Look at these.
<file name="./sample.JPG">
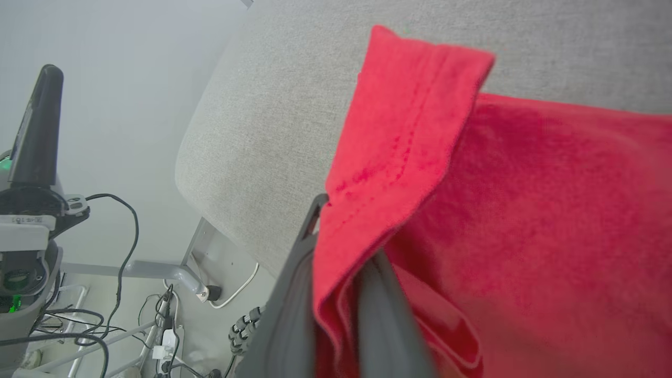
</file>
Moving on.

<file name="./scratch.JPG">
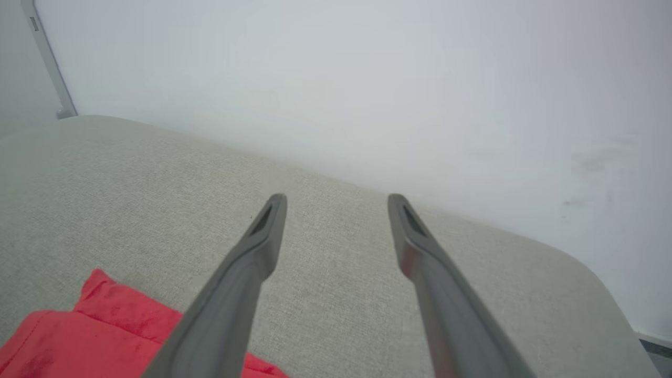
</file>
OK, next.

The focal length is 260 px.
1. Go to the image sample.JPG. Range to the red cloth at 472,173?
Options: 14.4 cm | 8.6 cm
14.4 cm
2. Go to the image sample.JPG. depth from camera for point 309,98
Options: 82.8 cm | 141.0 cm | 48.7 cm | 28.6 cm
28.6 cm
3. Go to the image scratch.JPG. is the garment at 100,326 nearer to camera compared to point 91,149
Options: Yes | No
Yes
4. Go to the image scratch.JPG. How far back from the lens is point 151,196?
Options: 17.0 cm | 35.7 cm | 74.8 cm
35.7 cm
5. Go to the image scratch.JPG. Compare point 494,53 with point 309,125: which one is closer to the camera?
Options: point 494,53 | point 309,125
point 494,53
